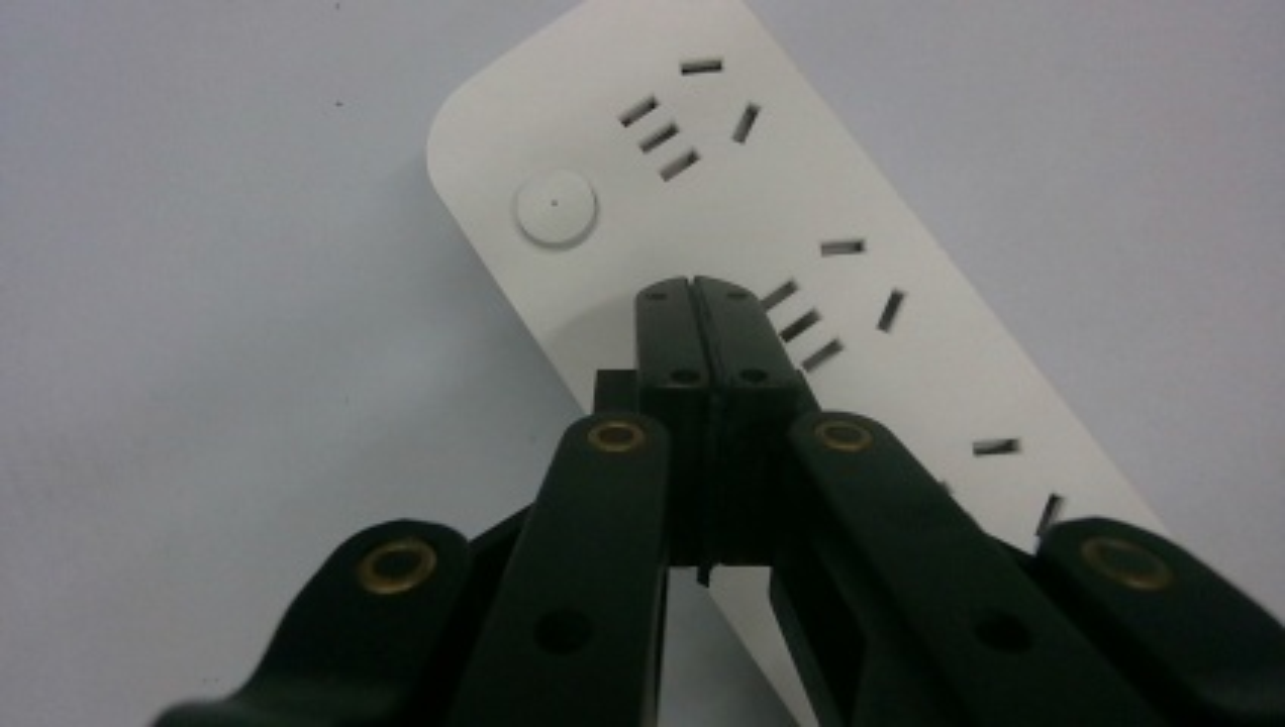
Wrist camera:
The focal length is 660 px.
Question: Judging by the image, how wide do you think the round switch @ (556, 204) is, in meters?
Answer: Roughly 0.014 meters.

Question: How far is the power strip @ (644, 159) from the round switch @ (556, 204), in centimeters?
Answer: Roughly 1.8 centimeters.

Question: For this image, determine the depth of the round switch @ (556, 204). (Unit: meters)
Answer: Roughly 0.116 meters.

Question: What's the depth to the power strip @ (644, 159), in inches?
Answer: Roughly 4.7 inches.

